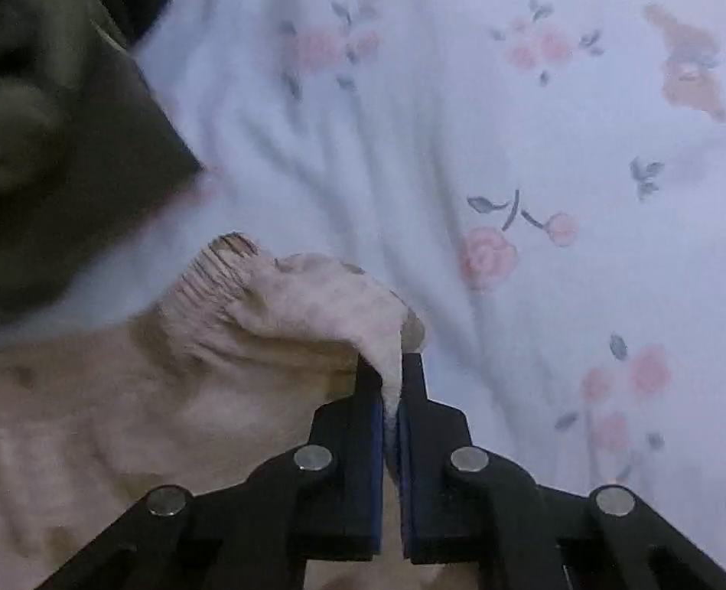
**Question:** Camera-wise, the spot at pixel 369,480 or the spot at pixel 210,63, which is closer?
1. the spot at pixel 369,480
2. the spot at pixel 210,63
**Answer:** 1. the spot at pixel 369,480

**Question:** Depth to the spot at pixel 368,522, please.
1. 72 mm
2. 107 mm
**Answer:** 1. 72 mm

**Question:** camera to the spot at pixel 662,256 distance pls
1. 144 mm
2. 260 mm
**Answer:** 1. 144 mm

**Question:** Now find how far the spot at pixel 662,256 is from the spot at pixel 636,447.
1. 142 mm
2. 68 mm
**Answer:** 2. 68 mm

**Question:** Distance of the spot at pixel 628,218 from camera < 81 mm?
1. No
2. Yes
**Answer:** 1. No

